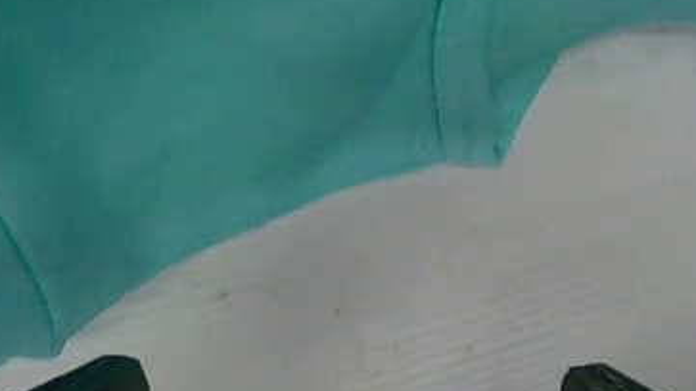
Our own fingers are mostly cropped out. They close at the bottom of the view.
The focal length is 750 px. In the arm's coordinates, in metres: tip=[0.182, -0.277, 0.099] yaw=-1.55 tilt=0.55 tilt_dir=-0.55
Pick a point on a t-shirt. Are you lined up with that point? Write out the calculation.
T-shirt: pixel (81, 46)
Where the gripper would land: (277, 242)
Gap right in the image ≈ -0.043 m
Gap up in the image ≈ 0.060 m
Image right, in the arm's axes = (cos(yaw), sin(yaw)) = (cos(-1.55), sin(-1.55)) = (0.021, -1.000)
Image up, in the arm's axes = (-sin(yaw), cos(yaw)) = (1.000, 0.021)
Move = gap right × image right + gap up × image up = -0.043 × (0.021, -1.000) + 0.060 × (1.000, 0.021) = (0.059, 0.044) m
New position = tip + move = (0.182, -0.277) + (0.059, 0.044) = (0.241, -0.233) m
Length of the move = √(0.059² + 0.044²) = 0.074 m
Lined up (within 0.02 m)? 0.074 ≥ 0.02, so no
